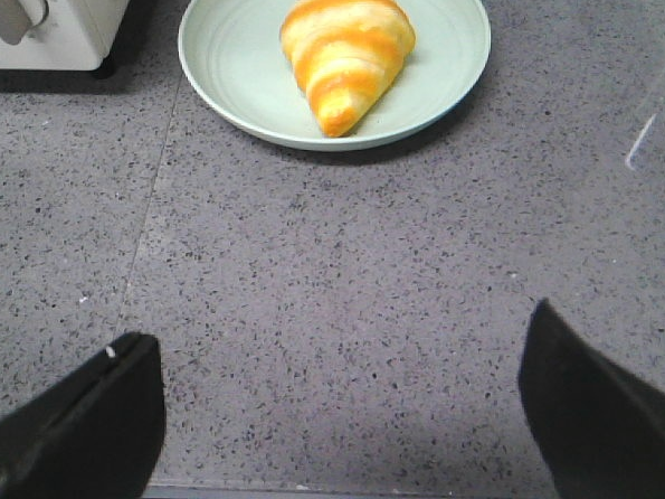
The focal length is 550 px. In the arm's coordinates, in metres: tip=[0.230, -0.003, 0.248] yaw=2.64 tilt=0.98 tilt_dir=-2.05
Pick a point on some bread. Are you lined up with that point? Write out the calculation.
Bread: pixel (347, 34)
Where the gripper would land if lowered straight down: (356, 489)
Offset right in the image ≈ 0.006 m
Offset up in the image ≈ 0.232 m
Image right, in the arm's axes = (cos(yaw), sin(yaw)) = (cos(2.64), sin(2.64)) = (-0.877, 0.481)
Image up, in the arm's axes = (-sin(yaw), cos(yaw)) = (-0.481, -0.877)
Move = offset right × image right + offset up × image up = 0.006 × (-0.877, 0.481) + 0.232 × (-0.481, -0.877) = (-0.117, -0.201) m
Target = tip + move = (0.230, -0.003) + (-0.117, -0.201) = (0.113, -0.204) m
Length of the move = √((-0.117)² + (-0.201)²) = 0.233 m
Lined up (within 0.02 m)? 0.233 ≥ 0.02, so no
